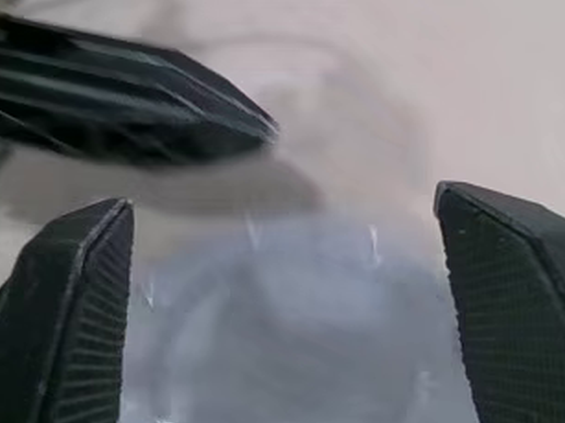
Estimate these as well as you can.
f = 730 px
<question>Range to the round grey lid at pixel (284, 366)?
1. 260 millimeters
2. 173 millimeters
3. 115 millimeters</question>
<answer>2.</answer>
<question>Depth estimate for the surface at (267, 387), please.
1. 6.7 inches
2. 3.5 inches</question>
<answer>1.</answer>
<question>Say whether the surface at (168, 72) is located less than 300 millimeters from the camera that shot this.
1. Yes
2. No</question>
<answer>1.</answer>
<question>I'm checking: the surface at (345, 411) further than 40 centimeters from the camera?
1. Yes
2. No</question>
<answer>2.</answer>
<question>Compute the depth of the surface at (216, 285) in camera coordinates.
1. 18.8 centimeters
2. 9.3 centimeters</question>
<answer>1.</answer>
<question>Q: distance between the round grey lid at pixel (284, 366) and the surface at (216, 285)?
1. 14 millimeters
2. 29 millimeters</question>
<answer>2.</answer>
